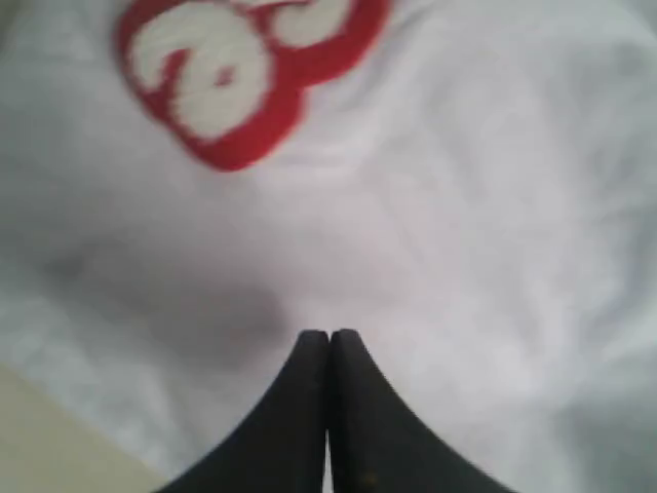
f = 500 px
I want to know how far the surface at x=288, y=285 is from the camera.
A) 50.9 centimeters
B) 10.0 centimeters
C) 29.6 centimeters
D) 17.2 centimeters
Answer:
D
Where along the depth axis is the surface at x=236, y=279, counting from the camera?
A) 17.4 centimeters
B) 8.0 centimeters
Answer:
A
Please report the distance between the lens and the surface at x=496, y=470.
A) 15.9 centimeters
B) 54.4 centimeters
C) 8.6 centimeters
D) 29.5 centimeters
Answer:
A
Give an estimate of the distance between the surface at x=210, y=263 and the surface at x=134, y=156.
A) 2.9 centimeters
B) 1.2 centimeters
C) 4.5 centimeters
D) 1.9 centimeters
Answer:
C
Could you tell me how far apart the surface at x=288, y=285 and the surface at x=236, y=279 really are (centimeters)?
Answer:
1.8 centimeters
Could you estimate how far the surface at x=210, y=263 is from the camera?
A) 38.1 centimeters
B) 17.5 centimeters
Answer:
B
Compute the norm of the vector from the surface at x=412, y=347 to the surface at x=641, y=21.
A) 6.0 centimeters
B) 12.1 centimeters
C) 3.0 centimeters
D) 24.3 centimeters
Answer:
B
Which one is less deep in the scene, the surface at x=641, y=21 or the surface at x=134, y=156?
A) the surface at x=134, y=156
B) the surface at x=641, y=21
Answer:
B
